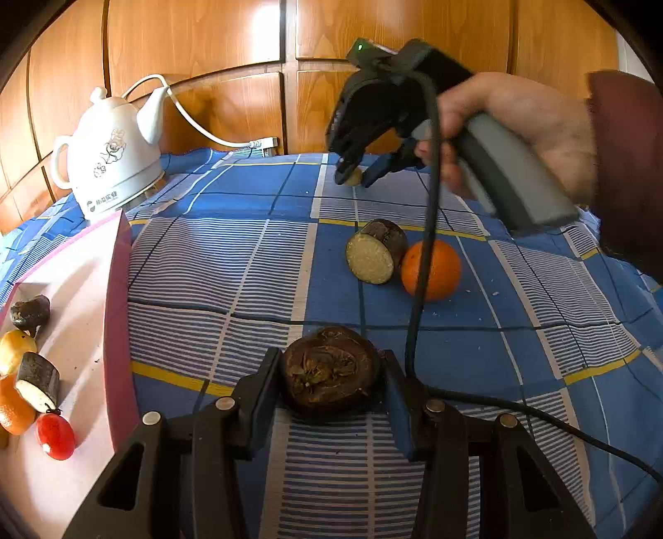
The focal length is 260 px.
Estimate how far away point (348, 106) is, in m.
0.138
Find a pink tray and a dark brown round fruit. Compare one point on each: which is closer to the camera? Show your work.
Pink tray: at (116, 290), depth ≈ 12.1 cm
Dark brown round fruit: at (330, 373), depth ≈ 9.9 cm
Compare the depths: 9.9 < 12.1
Answer: dark brown round fruit
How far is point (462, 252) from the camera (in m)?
0.198
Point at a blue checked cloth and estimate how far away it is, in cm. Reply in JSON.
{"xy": [249, 270], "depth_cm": 16.9}
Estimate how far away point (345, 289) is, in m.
0.162
